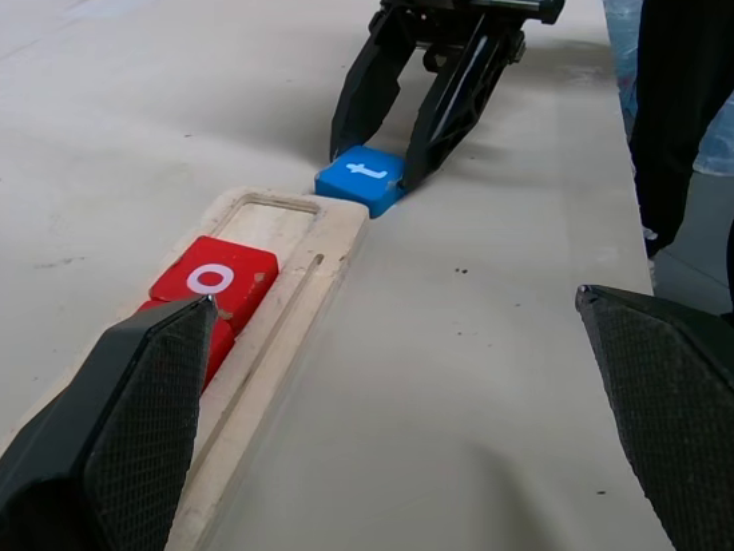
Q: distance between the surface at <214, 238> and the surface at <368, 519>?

10.7 centimetres or so.

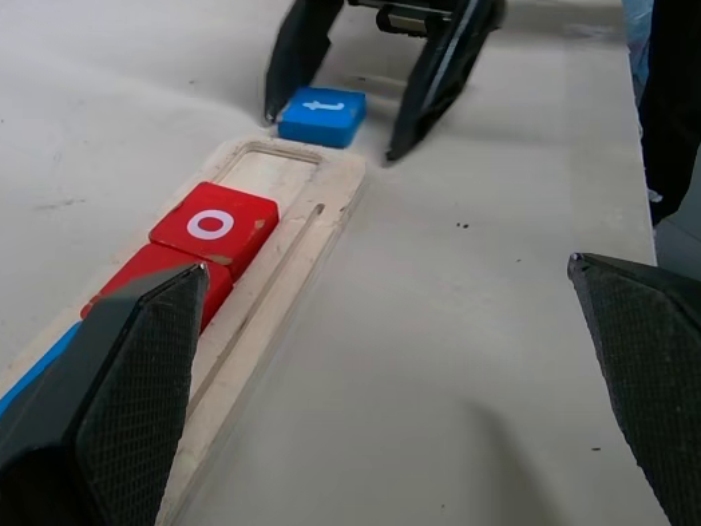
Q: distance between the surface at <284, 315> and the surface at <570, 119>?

15.7 centimetres or so.

